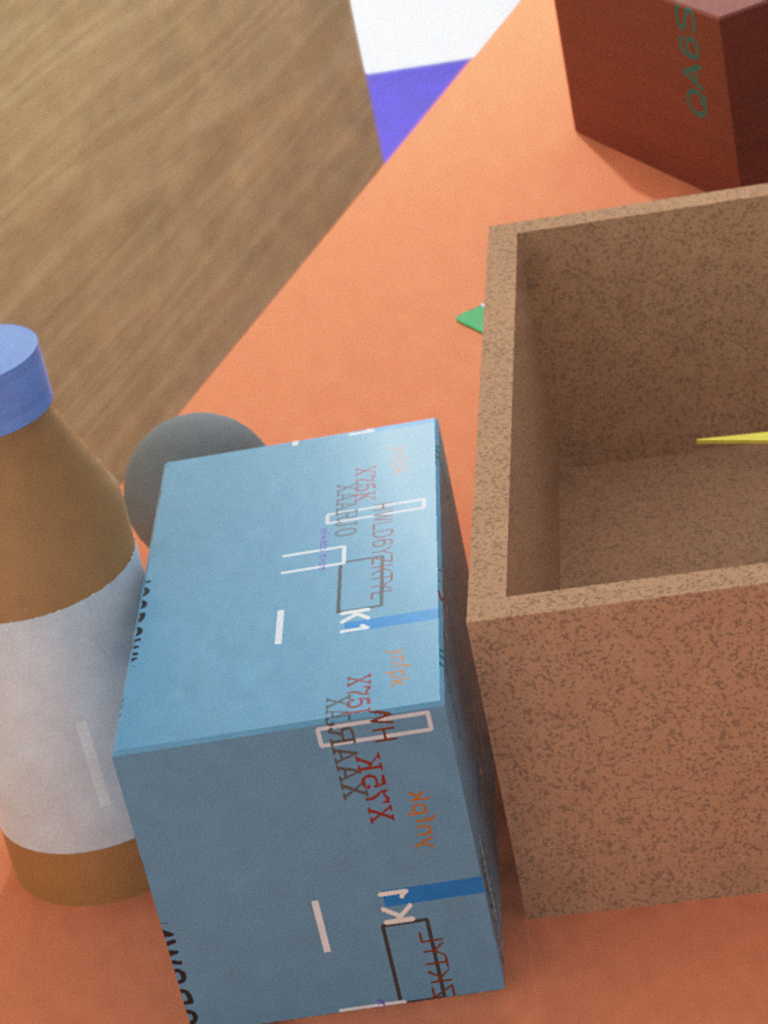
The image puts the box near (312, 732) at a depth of 19.1 inches.
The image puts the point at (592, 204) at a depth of 34.1 inches.
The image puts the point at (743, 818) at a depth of 20.4 inches.
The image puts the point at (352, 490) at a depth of 22.2 inches.
